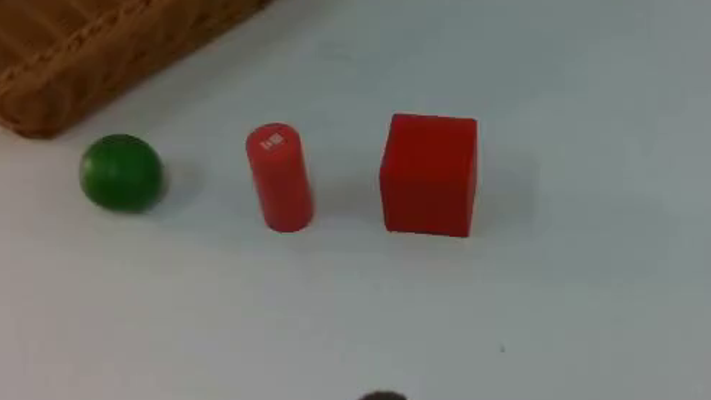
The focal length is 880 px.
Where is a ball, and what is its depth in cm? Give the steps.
Pixel: (122, 174)
Edges: (122, 135), (122, 212)
Apparent size = 212 − 135 = 77 px
Real size ≈ 4.4 cm
Distance = focal length × real size ÷ apparent size = 880 × 4.4 ÷ 77 = 50.3 cm
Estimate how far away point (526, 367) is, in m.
0.438
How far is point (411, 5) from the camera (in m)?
0.633
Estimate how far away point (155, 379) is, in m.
0.440
